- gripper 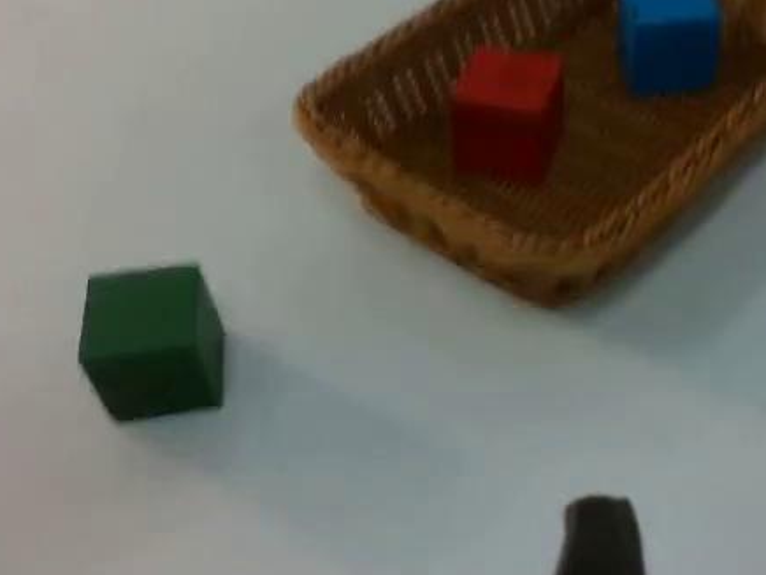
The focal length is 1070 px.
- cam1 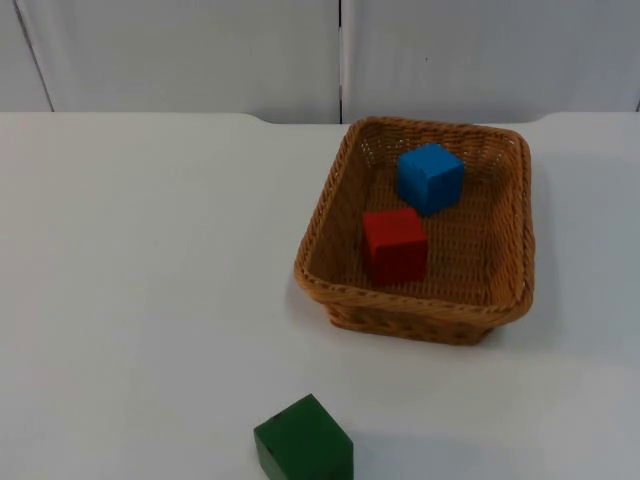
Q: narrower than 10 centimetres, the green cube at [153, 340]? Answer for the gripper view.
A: Yes.
